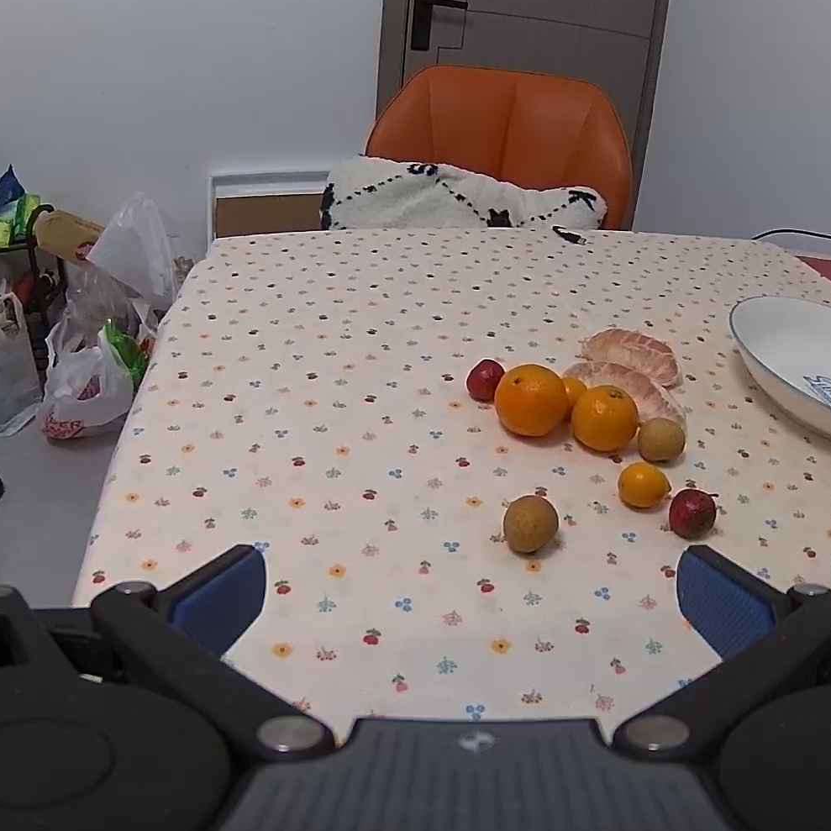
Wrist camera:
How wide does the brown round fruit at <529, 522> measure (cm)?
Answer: 2.7 centimetres
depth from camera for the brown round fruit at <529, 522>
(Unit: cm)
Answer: 28.2 centimetres
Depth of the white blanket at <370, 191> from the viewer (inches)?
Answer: 38.7 inches
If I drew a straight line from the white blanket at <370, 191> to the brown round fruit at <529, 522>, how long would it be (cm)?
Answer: 83.1 centimetres
